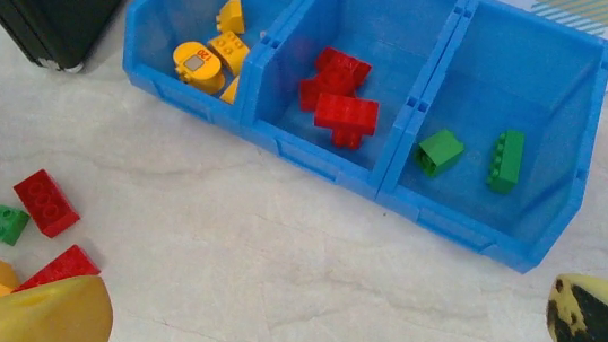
Does the blue bin seen at (514, 69) measure less than 80 millimeters from side to side? no
Give me the longest visible dimension of the blue bin seen at (514, 69). Report lengths in mm. 247 millimeters
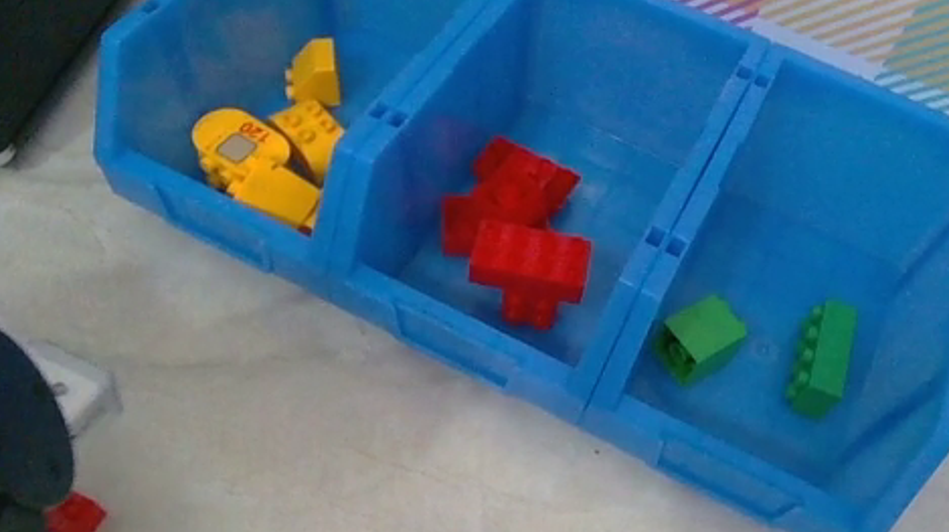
Does the small green plastic lego brick seen at (701, 336) measure less than 100 millimeters from side to side? yes
